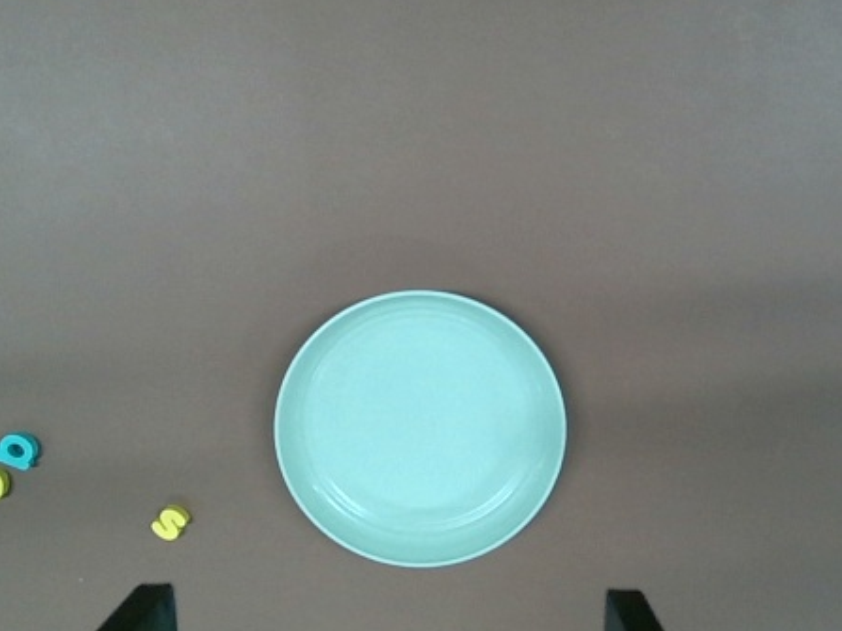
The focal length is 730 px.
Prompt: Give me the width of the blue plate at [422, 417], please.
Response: roughly 19.6 cm

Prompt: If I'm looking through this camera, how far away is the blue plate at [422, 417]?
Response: roughly 51.4 cm

